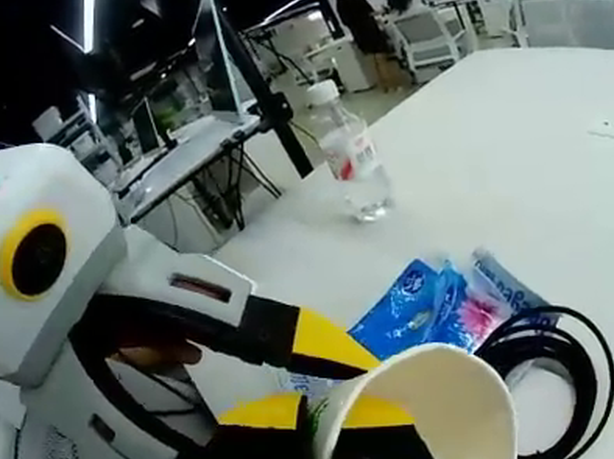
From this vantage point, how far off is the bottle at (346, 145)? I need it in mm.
about 344 millimetres

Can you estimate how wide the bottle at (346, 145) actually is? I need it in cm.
about 5.5 centimetres

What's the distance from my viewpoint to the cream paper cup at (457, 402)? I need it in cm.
about 11.1 centimetres

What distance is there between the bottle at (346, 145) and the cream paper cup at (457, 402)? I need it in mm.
about 290 millimetres

